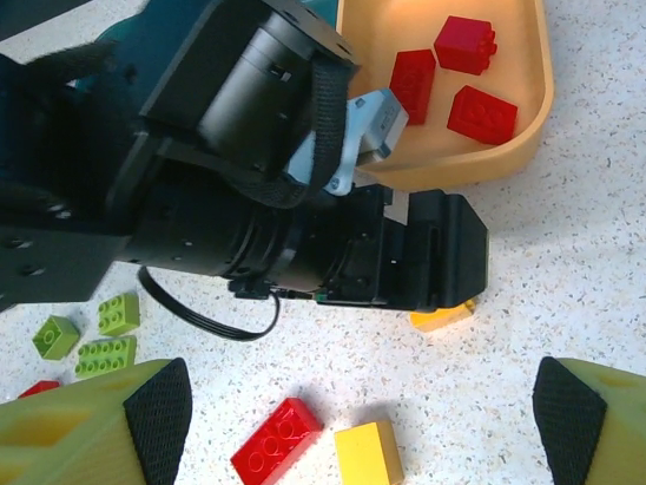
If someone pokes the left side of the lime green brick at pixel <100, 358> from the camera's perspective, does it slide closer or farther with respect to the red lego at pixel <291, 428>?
closer

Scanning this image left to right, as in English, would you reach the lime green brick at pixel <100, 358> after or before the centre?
before

